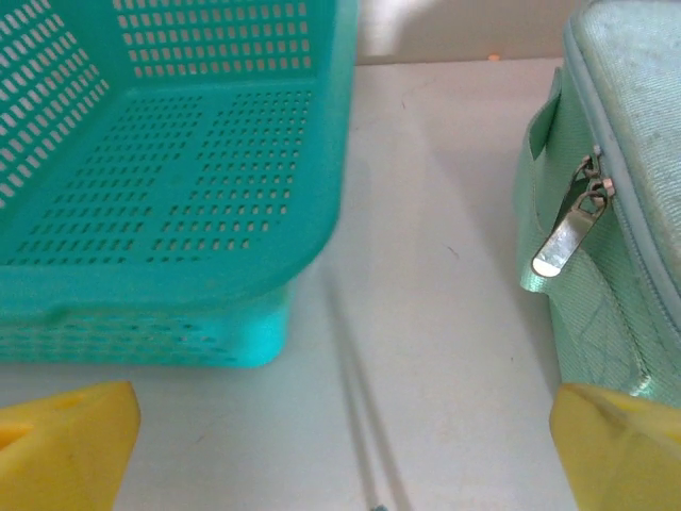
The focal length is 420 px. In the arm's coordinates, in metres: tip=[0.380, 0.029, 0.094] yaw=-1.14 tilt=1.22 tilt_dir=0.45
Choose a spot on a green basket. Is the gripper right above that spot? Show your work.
Green basket: at (173, 130)
Spot straight below the gripper: (359, 499)
Gap right in the picture ≈ -0.142 m
Gap up in the picture ≈ 0.266 m
Picture right, in the arm's axes = (cos(yaw), sin(yaw)) = (cos(-1.14), sin(-1.14)) = (0.418, -0.909)
Picture up, in the arm's axes = (-sin(yaw), cos(yaw)) = (0.909, 0.418)
Move = gap right · picture right + gap up · picture up = -0.142 · (0.418, -0.909) + 0.266 · (0.909, 0.418) = (0.182, 0.240) m
Target = tip + move = (0.380, 0.029) + (0.182, 0.240) = (0.562, 0.269) m
Distance to move = √(0.182² + 0.240²) = 0.301 m
Lined up (within 0.02 m)? 0.301 ≥ 0.02, so no
